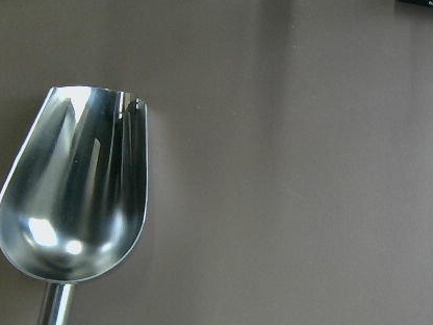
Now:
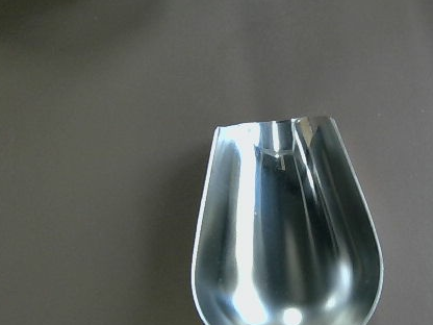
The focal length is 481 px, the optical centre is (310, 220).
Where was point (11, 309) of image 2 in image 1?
out of view
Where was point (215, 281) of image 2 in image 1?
[18, 205]
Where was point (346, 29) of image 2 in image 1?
[192, 27]
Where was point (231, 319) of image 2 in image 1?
[24, 238]
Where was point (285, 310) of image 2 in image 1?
[70, 241]
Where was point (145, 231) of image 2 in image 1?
out of view
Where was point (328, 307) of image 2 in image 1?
[101, 245]
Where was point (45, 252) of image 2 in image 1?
out of view
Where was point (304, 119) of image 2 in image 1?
[128, 94]
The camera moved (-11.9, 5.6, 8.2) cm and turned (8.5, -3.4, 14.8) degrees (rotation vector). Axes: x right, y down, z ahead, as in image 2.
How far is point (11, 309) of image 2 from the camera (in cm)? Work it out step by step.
Same point in image 1: out of view, so can't triangulate
Depth ≈ 28.0 cm
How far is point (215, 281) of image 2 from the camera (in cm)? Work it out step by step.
Same point in image 1: (18, 205)
Lens distortion: small
With the camera's turn undone = (18, 205) rotated by (-8.5, 3.4, -14.8) degrees = (66, 346)
Parallax in x = 66 − 215 = -149 px
Pixels from centre = 66 − 310 = -244 px
Depth = (focal length × move right − pixels from centre × move ahead) / parallax = (481 × (-11.9) − (-244) × 8.2) / (-149) = (-5723.9 − (-2000.8)) / (-149) = -3723.1 / (-149) = 25.0 cm
